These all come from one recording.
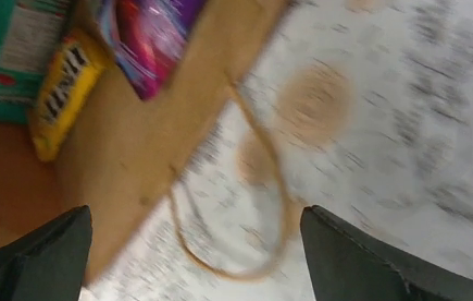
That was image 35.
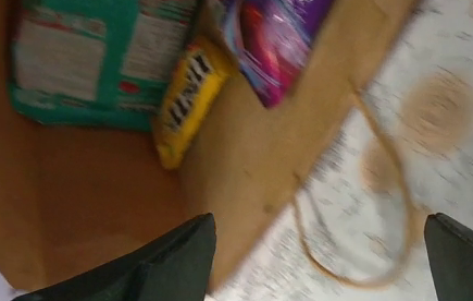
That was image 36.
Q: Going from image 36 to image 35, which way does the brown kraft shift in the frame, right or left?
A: left
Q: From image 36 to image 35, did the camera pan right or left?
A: right
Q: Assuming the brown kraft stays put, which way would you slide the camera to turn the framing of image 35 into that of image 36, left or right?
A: left
